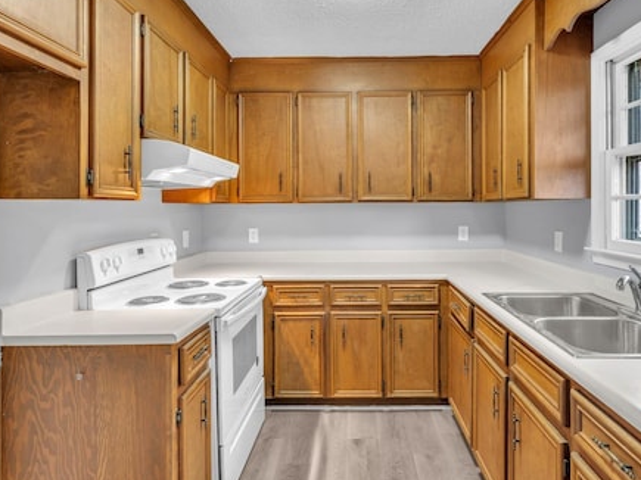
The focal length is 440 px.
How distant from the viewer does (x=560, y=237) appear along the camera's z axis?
248 centimetres

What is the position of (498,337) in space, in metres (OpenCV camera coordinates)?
(0.75, 0.41, 1.83)

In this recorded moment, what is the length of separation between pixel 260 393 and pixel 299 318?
1.68ft

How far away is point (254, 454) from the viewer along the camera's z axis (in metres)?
2.50

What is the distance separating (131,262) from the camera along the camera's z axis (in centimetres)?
233

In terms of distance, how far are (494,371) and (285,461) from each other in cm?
123

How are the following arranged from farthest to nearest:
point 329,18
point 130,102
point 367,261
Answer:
point 367,261
point 329,18
point 130,102

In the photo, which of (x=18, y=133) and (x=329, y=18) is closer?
(x=18, y=133)

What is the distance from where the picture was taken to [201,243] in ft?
11.6

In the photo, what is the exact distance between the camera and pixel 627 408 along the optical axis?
37.5 inches

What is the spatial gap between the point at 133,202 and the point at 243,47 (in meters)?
1.29

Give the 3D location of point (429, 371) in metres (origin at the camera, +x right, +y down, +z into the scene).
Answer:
(0.73, 0.87, 2.91)

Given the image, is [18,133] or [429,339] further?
[429,339]

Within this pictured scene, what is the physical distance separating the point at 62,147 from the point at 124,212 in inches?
35.6

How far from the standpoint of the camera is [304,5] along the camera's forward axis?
229 centimetres

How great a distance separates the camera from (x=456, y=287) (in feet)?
8.51

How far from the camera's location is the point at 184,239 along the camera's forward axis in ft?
10.6

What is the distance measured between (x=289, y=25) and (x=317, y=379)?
2204 millimetres

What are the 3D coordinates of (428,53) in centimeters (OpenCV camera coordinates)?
(76, -131, 302)

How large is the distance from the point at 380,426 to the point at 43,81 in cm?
243

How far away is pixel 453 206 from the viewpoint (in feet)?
11.2

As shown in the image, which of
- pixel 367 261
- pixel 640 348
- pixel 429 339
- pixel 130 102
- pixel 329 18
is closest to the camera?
pixel 640 348

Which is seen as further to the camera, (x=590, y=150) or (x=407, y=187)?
(x=407, y=187)
